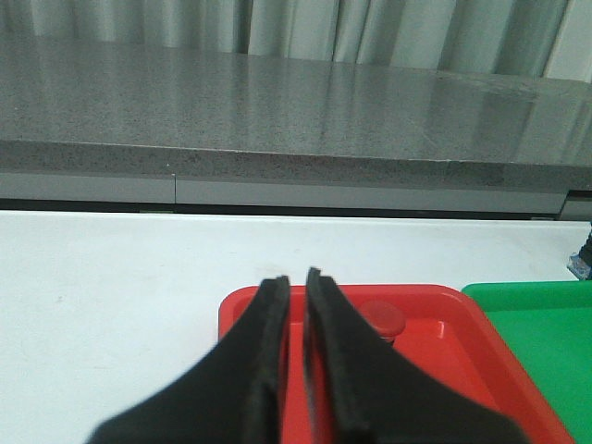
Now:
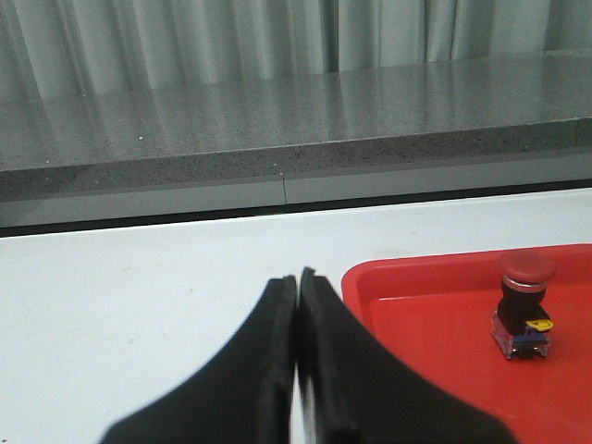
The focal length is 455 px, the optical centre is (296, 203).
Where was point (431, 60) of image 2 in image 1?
[338, 60]
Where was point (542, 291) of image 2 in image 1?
[390, 343]
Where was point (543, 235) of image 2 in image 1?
[405, 264]
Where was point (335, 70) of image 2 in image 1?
[244, 52]
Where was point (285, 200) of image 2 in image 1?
[174, 199]
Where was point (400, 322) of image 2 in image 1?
hidden
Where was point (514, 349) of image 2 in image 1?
hidden
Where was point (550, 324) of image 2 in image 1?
hidden
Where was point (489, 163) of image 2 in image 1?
[371, 189]
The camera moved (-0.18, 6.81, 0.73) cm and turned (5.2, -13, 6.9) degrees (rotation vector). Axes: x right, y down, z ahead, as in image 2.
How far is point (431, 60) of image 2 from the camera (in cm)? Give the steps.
Match in image 1: (338, 60)
Lens distortion: small
With the camera's turn undone = (338, 60) rotated by (-5.2, 13, -6.9) degrees = (428, 89)
Shift in y = 89 - 60 = 29 px
Pixels from centre = 89 - 203 = -114 px
Depth = (focal length · move down - pixels from centre · move ahead) / shift = (455 · 6.81 - (-114) · 0.73) / 29 = (3098.55 - (-83.22)) / 29 = 3181.77 / 29 = 109.7 cm
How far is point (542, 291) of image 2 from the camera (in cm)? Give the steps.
Match in image 1: (390, 343)
Lens distortion: small
With the camera's turn undone = (390, 343) rotated by (-5.2, 13, -6.9) degrees = (532, 383)
Shift in y = 383 - 291 = 92 px
Pixels from centre = 383 - 203 = 180 px
Depth = (focal length · move down - pixels from centre · move ahead) / shift = (455 · 6.81 - 180 · 0.73) / 92 = (3098.55 - 131.4) / 92 = 2967.15 / 92 = 32.3 cm
